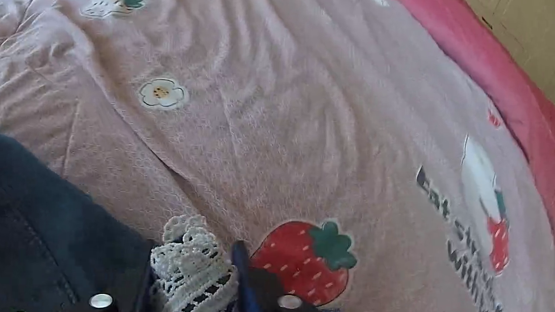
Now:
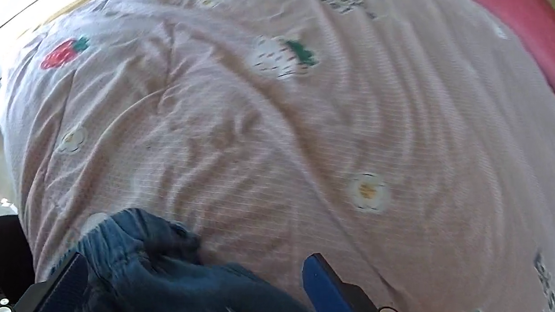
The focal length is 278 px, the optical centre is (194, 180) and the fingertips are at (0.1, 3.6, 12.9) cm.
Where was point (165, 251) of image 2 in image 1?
out of view
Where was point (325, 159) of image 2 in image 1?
[121, 70]
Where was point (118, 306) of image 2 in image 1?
out of view
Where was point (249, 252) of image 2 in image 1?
[31, 141]
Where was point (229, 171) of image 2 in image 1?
[32, 82]
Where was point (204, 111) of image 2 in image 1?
[30, 44]
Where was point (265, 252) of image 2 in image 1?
[44, 140]
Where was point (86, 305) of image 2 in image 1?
out of view
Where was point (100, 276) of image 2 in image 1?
out of view
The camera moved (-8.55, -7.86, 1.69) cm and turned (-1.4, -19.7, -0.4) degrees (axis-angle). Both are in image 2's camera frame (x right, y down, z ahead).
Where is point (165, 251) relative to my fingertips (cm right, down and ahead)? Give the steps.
Match in image 1: out of view, so can't triangulate
Depth by eye ~ 13.8 cm
Right of the camera ~ -1.5 cm
Down from the camera ~ 3.7 cm
From the fingertips = (right, down, depth) - fingertips = (-1.5, 3.7, 13.8) - (0.1, 3.6, 12.9) = (-1.6, 0.1, 0.9) cm
Between the fingers? maybe
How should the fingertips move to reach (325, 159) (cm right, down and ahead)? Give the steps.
Match in image 1: (121, 70)
Lens distortion: too large to triangulate
Depth by eye ~ 19.4 cm
Right of the camera ~ 9.9 cm
Down from the camera ~ -1.6 cm
From the fingertips = (right, down, depth) - fingertips = (9.9, -1.6, 19.4) - (0.1, 3.6, 12.9) = (9.8, -5.2, 6.5) cm
Between the fingers? no
